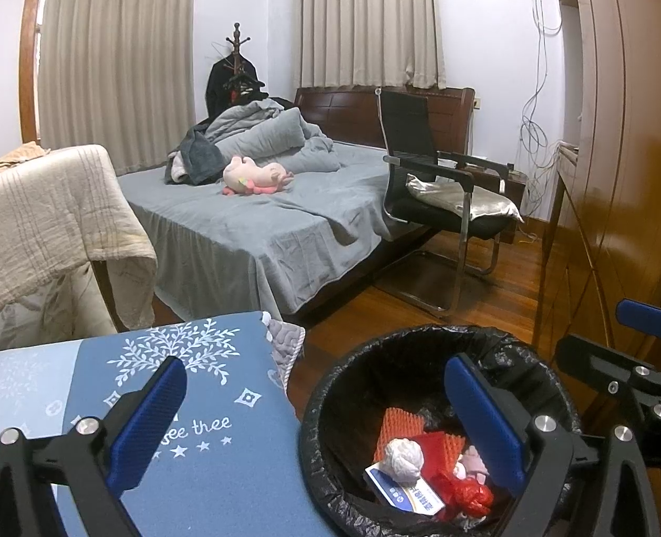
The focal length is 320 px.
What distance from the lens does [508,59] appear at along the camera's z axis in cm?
175.9

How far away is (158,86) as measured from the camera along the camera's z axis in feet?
7.053

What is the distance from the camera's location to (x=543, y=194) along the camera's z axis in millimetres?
1996

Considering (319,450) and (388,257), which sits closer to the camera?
(319,450)

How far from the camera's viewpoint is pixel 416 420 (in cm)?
42.4

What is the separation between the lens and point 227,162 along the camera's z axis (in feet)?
5.268

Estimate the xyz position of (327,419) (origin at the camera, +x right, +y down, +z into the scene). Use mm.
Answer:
(-3, 172, 340)

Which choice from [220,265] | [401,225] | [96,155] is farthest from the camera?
[401,225]

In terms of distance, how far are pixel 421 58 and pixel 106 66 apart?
2510mm

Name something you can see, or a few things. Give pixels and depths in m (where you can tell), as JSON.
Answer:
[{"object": "pink plush toy", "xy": [255, 176], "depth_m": 1.264}, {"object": "grey bed", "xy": [274, 217], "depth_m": 1.041}, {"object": "wooden wardrobe", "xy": [631, 143]}, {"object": "draped chair", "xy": [27, 222]}, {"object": "blue tablecloth", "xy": [189, 474], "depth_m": 0.264}, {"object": "black chair", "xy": [426, 169], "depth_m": 1.148}]

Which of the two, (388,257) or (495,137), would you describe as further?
(495,137)

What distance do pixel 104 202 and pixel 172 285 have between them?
795 mm

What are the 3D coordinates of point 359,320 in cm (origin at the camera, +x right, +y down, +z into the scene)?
(12.0, 21.4, 130.8)

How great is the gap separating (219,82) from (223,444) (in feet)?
10.155

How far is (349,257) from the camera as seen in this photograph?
1.269m

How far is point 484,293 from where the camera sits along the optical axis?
4.891 feet

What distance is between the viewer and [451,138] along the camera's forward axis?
220.0 centimetres

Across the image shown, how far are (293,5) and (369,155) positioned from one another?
6.629 feet
